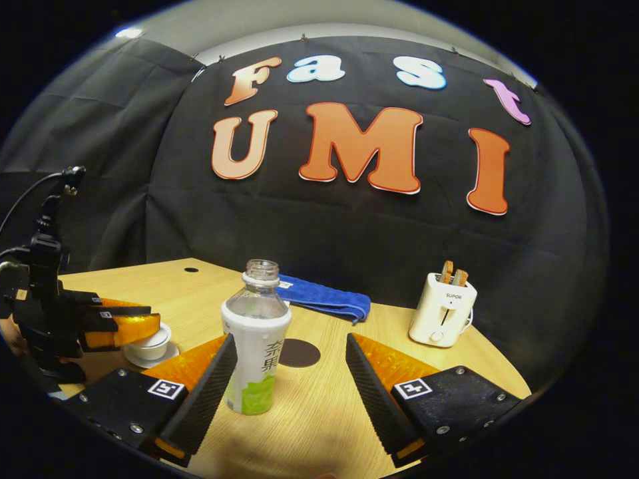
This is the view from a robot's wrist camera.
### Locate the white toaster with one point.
(442,309)

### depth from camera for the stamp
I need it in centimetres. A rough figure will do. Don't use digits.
not in this picture

